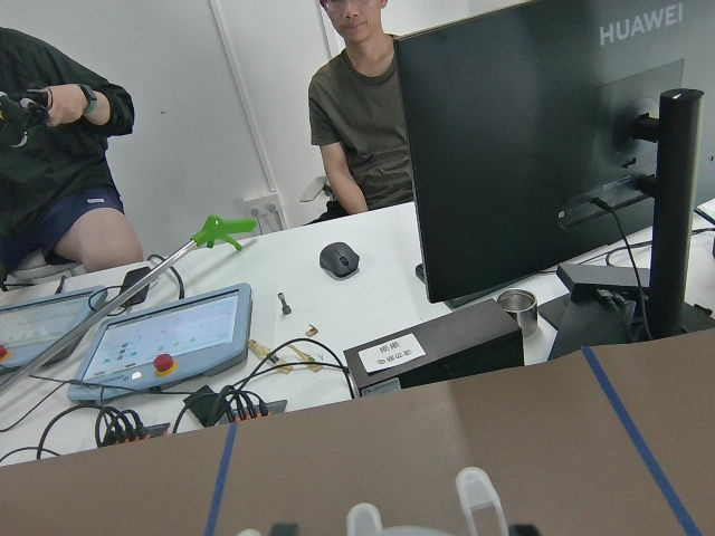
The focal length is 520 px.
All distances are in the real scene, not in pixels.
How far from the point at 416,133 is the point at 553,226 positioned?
225 millimetres

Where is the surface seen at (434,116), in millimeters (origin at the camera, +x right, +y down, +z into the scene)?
(74, -148, 511)

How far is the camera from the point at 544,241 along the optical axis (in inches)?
24.92

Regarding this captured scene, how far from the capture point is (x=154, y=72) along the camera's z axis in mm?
2208

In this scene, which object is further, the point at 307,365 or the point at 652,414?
the point at 307,365

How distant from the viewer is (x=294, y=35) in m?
2.166

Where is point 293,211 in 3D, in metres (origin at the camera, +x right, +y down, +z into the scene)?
(-0.326, -0.272, 2.566)

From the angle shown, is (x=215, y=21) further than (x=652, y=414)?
Yes

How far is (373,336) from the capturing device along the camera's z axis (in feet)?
2.720

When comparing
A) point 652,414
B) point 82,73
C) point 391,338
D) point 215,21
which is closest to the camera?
point 652,414

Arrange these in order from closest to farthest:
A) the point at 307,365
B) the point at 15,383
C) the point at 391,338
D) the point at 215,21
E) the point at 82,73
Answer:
1. the point at 391,338
2. the point at 307,365
3. the point at 15,383
4. the point at 82,73
5. the point at 215,21

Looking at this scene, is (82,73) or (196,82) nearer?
(82,73)

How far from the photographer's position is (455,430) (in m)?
0.513

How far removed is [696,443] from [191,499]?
0.469 meters

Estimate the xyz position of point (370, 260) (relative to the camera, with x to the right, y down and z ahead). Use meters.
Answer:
(0.023, -0.011, 1.029)

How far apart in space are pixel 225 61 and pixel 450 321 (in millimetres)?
1896

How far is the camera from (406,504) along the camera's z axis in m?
0.458

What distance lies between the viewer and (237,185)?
2493mm

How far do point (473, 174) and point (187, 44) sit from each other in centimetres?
199.2

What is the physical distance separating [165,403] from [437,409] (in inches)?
17.92

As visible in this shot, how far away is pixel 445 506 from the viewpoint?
44.8cm

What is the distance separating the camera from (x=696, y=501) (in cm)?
40.5

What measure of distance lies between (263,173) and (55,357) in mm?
1635
